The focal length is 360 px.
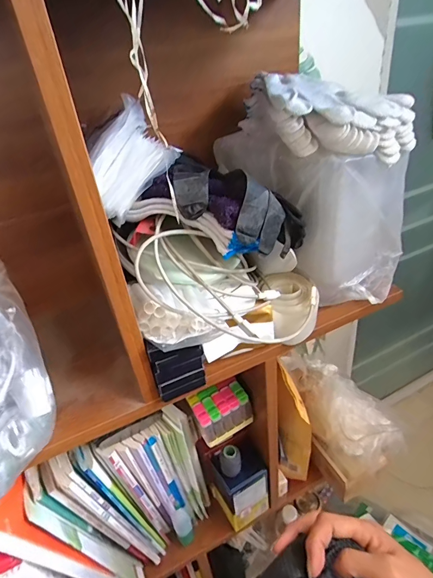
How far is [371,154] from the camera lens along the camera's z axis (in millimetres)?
371

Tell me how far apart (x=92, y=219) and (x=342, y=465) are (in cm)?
59.6

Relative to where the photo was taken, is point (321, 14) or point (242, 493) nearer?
point (242, 493)

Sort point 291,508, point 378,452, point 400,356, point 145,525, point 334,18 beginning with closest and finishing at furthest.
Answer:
point 145,525 → point 378,452 → point 334,18 → point 291,508 → point 400,356

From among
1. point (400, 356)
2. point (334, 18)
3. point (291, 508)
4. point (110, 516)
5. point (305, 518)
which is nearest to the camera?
point (305, 518)

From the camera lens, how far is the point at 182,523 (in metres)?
0.575

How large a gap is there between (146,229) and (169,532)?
51.7 centimetres

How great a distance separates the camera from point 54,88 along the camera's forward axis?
0.718 ft

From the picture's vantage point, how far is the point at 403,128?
38.5 cm

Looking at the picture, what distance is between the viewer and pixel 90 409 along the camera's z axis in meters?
0.384

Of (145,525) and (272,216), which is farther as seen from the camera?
(145,525)

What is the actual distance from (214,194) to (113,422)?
0.256 metres

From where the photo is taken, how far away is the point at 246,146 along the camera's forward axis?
1.483 ft

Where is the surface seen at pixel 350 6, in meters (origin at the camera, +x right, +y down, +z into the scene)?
(0.237, -0.502, 0.638)

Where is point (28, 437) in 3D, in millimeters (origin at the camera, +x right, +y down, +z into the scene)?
(-164, 129, 313)

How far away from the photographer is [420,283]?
1492mm

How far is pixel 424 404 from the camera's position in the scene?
1690 mm

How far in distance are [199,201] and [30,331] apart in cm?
20.6

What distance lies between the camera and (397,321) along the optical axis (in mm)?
1702

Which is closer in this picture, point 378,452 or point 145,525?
point 145,525

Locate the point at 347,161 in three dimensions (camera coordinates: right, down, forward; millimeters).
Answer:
(133, -128, 363)

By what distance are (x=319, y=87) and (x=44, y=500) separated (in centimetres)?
58.2

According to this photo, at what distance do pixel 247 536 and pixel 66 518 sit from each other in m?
0.452
